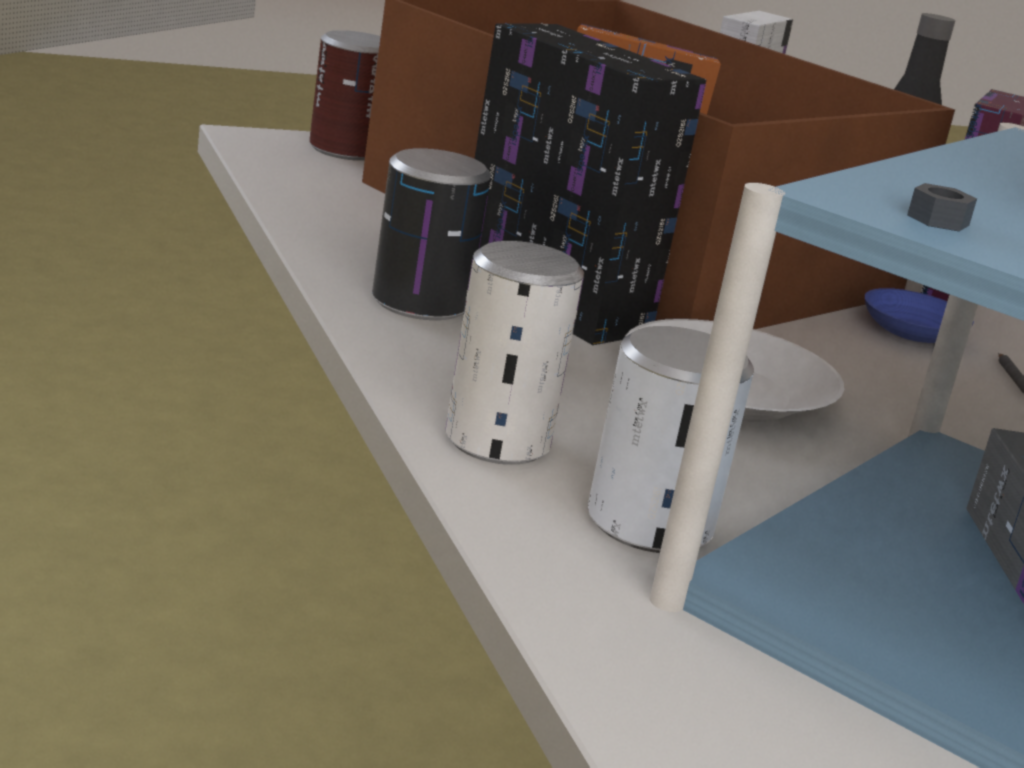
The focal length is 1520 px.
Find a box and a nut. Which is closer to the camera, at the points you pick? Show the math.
Box: pixel (588, 163), depth ≈ 109.5 cm
Nut: pixel (942, 207), depth ≈ 69.4 cm
Compare the depths: 69.4 < 109.5
Closer to the camera: nut
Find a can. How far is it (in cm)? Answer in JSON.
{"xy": [655, 435], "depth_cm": 81.7}
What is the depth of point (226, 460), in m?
2.863
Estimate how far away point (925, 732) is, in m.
0.722
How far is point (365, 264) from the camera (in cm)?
120.2
